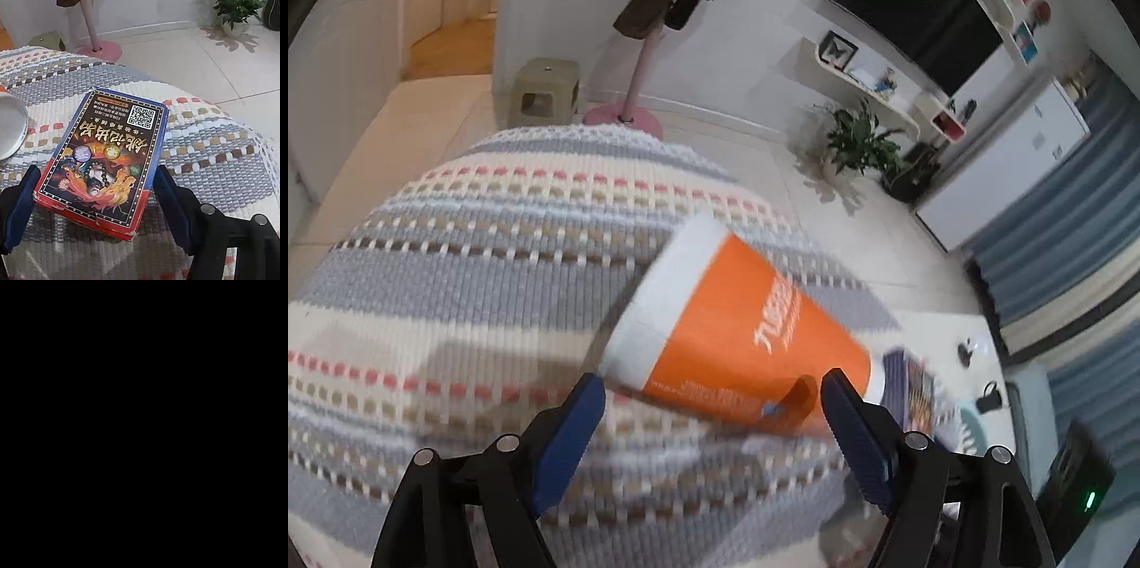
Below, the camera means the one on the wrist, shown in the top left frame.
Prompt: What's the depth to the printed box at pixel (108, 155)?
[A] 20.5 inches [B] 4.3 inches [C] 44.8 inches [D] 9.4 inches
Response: B

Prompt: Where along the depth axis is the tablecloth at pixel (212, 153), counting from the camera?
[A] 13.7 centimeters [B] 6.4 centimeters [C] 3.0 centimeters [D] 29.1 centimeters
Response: A

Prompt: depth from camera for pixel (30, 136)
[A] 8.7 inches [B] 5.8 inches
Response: B

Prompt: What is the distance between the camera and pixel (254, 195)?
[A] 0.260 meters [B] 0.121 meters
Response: B

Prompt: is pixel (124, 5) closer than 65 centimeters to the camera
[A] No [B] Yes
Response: A

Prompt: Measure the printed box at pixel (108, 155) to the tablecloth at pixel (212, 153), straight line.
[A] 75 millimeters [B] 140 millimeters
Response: A

